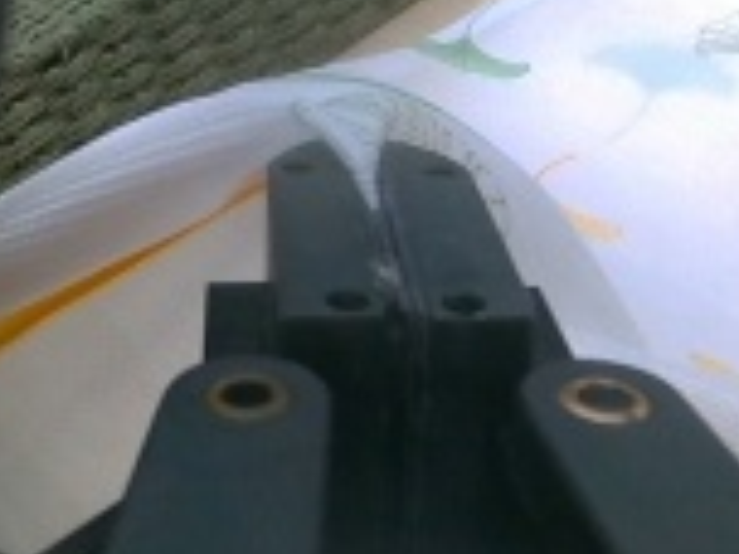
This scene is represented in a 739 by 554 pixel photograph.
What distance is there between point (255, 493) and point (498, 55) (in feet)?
1.15

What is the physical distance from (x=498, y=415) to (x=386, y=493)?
10mm

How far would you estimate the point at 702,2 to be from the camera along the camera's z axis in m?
0.41

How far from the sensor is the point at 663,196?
326mm

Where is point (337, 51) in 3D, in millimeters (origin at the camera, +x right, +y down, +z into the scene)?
(-14, -93, 428)

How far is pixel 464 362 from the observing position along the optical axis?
8.1 cm

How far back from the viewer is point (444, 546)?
84 mm

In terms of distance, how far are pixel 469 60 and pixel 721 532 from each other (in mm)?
347

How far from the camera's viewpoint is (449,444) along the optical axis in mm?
82

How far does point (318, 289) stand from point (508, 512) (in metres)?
0.02

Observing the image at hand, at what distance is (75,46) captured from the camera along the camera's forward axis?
13.29 inches

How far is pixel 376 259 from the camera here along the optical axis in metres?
0.09

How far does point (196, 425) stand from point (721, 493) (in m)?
0.03

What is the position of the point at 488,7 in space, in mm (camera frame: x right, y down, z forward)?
(48, -111, 432)

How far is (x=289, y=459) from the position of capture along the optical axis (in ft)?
0.21

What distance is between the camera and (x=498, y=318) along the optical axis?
0.08 metres

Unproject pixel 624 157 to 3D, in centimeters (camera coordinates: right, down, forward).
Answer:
(8.0, -3.8, 34.2)

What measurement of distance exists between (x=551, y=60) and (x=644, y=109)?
0.04m
